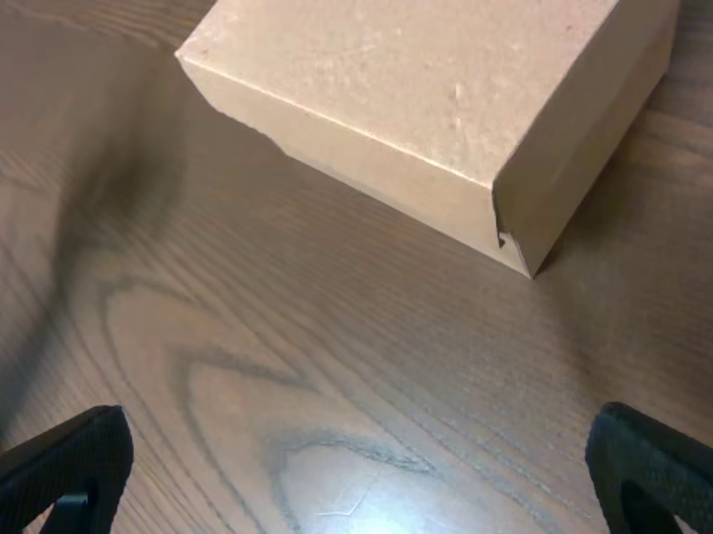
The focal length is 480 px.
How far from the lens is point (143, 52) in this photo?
48.2 centimetres

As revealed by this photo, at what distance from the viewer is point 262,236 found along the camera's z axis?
32.7cm

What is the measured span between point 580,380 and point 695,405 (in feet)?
0.14

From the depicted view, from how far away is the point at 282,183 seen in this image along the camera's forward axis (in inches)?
13.22

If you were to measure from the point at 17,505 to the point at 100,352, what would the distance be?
0.33 metres

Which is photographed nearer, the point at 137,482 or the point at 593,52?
the point at 593,52

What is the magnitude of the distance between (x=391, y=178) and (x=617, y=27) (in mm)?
95

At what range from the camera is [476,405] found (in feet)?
0.76

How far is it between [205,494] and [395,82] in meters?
0.24

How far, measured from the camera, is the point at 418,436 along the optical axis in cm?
23.8

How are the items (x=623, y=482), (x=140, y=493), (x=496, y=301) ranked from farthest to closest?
(x=140, y=493) → (x=496, y=301) → (x=623, y=482)

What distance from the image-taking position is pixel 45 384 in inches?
14.61

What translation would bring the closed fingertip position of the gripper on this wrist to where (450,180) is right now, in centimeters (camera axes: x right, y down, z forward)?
(3.2, -6.4, 6.8)

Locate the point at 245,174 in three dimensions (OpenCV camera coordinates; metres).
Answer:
(-0.082, -0.068, 0.355)

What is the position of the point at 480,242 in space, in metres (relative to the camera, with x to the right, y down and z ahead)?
(0.057, -0.011, 0.220)

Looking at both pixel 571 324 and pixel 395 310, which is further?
pixel 395 310

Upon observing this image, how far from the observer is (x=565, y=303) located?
0.752ft

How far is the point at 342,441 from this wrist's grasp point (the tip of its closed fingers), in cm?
16.8

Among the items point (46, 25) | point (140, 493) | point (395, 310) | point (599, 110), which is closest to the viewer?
point (599, 110)

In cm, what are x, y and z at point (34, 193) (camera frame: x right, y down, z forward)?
(-32.2, -7.4, 47.8)

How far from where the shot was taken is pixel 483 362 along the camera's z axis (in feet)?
0.78

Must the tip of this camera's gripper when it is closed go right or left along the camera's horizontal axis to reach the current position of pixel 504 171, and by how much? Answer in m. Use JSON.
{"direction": "right", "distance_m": 0.047}

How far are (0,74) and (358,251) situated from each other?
2.029 ft

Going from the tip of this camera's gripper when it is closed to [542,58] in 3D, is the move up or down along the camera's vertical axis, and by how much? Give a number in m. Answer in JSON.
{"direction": "up", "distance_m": 0.104}

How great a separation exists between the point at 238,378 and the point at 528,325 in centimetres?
17.2

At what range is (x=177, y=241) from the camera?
1.185 feet

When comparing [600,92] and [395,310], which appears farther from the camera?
[395,310]
